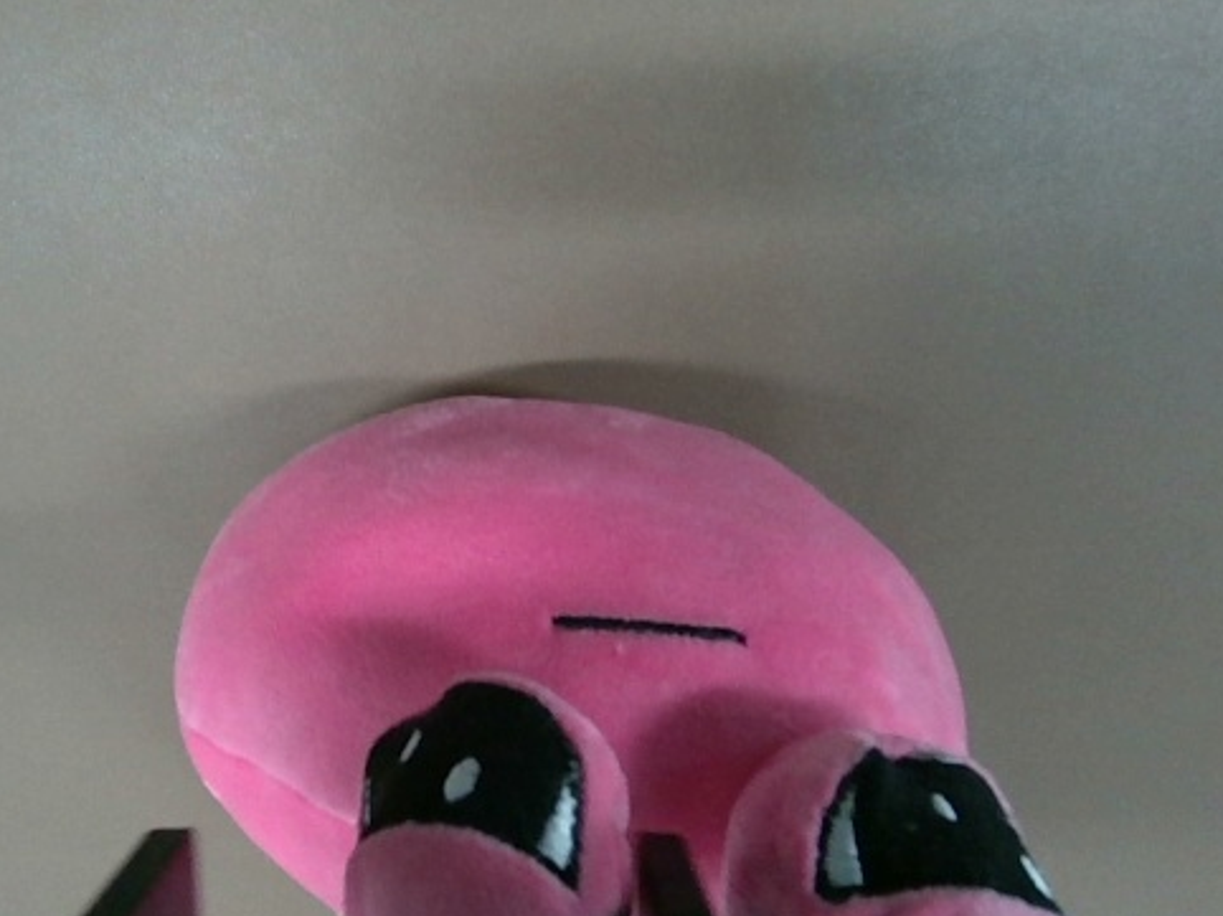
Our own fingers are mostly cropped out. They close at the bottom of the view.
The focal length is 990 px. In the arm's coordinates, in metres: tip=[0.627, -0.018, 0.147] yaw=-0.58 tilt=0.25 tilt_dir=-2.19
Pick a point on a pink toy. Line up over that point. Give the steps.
Pink toy: at (503, 638)
Going straight down, the gripper lands at: (444, 579)
Offset right in the picture: about 0.016 m
Offset up in the picture: about 0.039 m, after correcting for the viewing angle (in raw pixels, the point is below the landing spot)
Picture right, in the arm's axes = (cos(yaw), sin(yaw)) = (cos(-0.58), sin(-0.58)) = (0.836, -0.548)
Picture up, in the arm's axes = (-sin(yaw), cos(yaw)) = (0.548, 0.836)
Move = offset right * picture right + offset up * picture up = 0.016 * (0.836, -0.548) + 0.039 * (0.548, 0.836) = (0.035, 0.024) m
Goal = tip + move = (0.627, -0.018) + (0.035, 0.024) = (0.662, 0.006) m
Distance to move = sqrt(0.035^2 + 0.024^2) = 0.042 m
Lined up already (within 0.02 m)? 0.042 >= 0.02, so no
